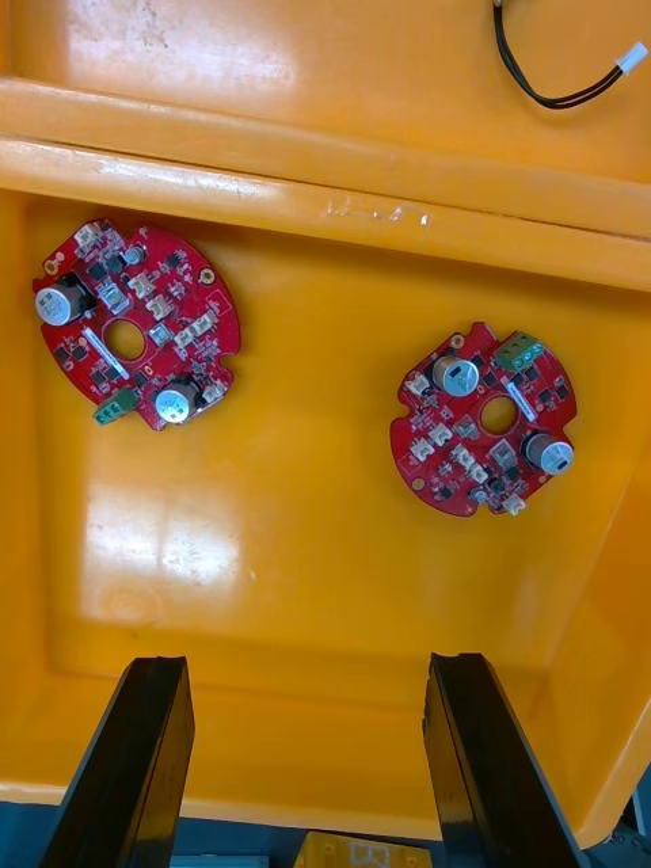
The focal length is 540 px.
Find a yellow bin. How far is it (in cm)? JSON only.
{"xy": [349, 197], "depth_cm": 16.4}
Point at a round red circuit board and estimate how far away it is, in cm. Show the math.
Position in the image: (444, 450)
Endpoints: (414, 491), (551, 354)
Span in pixels = √((551 − 414)² + (491 − 354)²) = 194 px
True span ≈ 9.0 cm
Depth = focal length × true span ÷ span in pixels = 540 × 9.0 ÷ 194 = 25.1 cm
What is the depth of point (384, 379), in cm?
25.2
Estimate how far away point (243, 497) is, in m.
0.276
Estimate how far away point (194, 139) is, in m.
0.158
